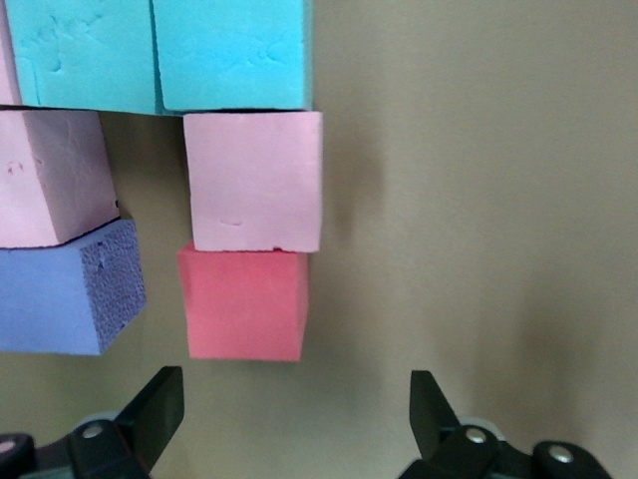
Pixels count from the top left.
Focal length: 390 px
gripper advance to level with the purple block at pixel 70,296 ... 3.3 centimeters
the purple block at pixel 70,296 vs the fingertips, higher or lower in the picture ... higher
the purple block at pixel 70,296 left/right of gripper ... left
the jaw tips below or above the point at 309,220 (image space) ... below
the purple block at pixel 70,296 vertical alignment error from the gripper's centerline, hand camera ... 3.3 centimeters up
